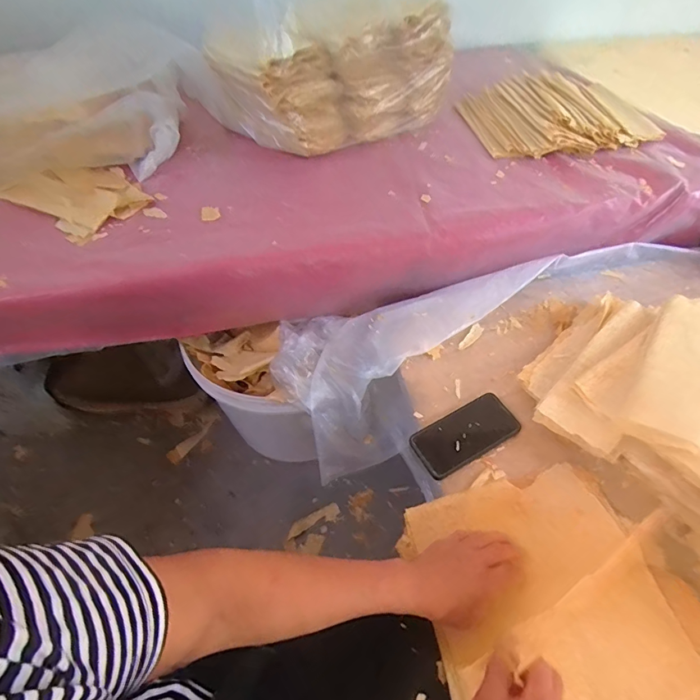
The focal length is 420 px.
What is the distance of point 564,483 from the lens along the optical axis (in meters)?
0.598

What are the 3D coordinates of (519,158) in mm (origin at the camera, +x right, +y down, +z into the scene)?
(353, -399, 865)

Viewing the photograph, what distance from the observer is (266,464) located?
114.1 cm

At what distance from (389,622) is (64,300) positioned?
0.714m

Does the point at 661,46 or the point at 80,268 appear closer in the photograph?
the point at 80,268

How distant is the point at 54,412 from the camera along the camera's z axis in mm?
1250

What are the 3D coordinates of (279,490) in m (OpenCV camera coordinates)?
(-0.187, 0.373, 1.104)

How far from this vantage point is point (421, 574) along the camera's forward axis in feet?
1.501

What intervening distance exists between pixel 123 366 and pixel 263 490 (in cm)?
55.5

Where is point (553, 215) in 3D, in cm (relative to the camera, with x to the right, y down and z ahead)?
(37.0, -24.5, 75.8)

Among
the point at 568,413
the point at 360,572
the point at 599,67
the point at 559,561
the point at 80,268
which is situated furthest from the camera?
the point at 599,67

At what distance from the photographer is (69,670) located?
19.3 centimetres

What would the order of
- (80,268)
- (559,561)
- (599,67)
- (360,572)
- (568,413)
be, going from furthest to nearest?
(599,67) → (80,268) → (568,413) → (559,561) → (360,572)

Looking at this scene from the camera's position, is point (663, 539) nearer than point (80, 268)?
Yes

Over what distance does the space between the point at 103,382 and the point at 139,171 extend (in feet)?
2.280

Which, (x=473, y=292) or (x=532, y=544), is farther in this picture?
(x=473, y=292)

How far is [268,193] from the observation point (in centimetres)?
83.8

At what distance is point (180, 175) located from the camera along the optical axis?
918mm

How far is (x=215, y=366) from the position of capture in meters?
0.854

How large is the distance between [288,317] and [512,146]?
59.0 cm

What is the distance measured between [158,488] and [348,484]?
1.688ft

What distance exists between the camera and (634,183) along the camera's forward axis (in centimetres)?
78.3

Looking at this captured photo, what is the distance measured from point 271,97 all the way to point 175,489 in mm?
961
